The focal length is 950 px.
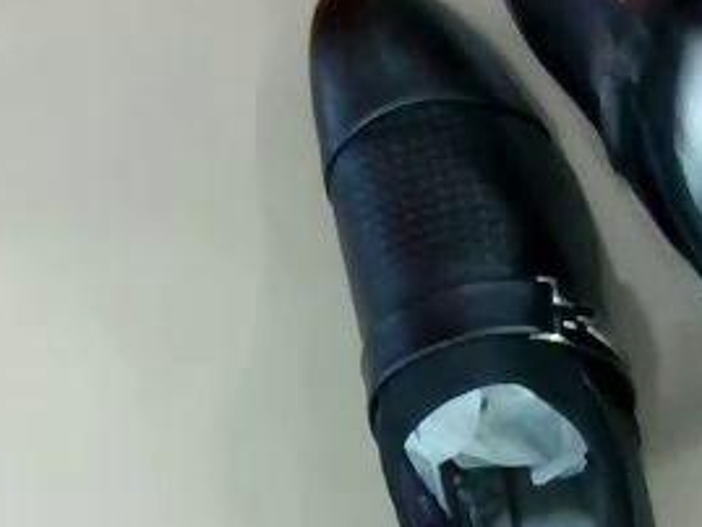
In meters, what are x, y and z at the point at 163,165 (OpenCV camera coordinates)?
(-0.081, -0.043, 0.403)

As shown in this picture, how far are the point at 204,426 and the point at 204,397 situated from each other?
0.012 meters

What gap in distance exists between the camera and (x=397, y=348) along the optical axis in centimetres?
28.8

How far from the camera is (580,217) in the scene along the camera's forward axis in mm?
335

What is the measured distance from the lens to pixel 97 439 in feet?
1.325

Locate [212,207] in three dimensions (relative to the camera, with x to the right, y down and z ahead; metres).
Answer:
(-0.058, -0.024, 0.395)

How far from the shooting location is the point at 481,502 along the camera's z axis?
0.287 meters

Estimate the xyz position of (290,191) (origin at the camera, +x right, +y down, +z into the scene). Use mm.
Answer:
(-24, -29, 386)

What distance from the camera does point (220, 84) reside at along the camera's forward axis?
0.397m

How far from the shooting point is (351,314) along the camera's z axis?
0.378 m

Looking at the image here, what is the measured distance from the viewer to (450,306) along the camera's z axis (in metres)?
0.285

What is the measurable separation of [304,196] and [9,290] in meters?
0.149

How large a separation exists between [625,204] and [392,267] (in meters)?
0.103

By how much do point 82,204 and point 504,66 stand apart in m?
0.193

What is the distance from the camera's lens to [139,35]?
0.409 metres

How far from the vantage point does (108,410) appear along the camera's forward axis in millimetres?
403
